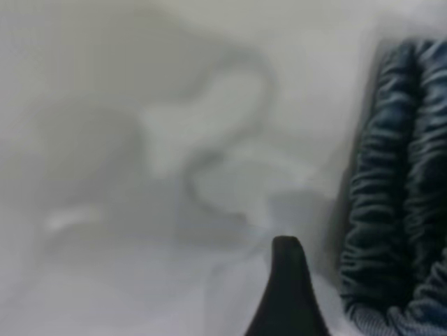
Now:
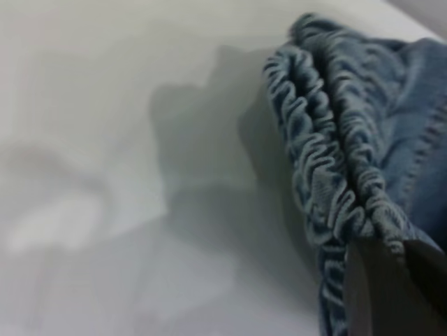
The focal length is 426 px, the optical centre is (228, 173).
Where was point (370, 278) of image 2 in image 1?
on the gripper
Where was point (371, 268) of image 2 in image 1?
on the gripper
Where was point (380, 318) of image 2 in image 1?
on the gripper
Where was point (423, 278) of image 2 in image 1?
on the gripper
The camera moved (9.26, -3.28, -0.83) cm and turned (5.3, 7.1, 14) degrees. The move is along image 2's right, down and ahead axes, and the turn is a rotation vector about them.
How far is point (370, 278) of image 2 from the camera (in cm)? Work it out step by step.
Same point in image 1: it moves with the camera, so can't triangulate
Depth ≈ 10.1 cm
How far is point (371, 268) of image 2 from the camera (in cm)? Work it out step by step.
Same point in image 1: it moves with the camera, so can't triangulate
Depth ≈ 10.7 cm
